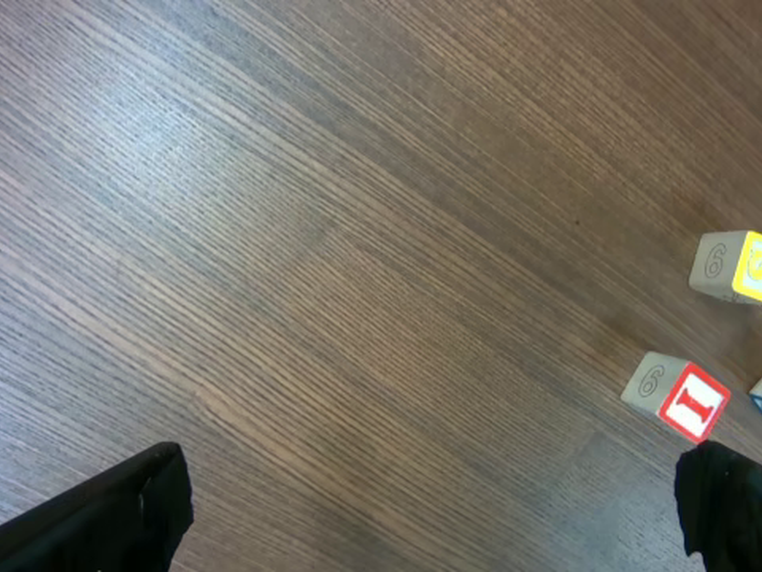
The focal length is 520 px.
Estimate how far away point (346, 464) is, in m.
0.233
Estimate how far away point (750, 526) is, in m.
0.077
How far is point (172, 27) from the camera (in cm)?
21.1
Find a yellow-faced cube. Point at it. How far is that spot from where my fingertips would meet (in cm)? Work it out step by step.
Where the fingertips would meet: at (438, 469), depth ≈ 9.5 cm
Yellow-faced cube: at (743, 267), depth ≈ 24.0 cm
Forward = object depth − fingertip depth = 24.0 − 9.5 = 14.5 cm
Right of the fingertips ≈ 14.2 cm
Down from the fingertips ≈ -4.3 cm
Distance = √(forward² + right² + down²) = √(14.5² + 14.2² + (-4.3)²) = 20.7 cm
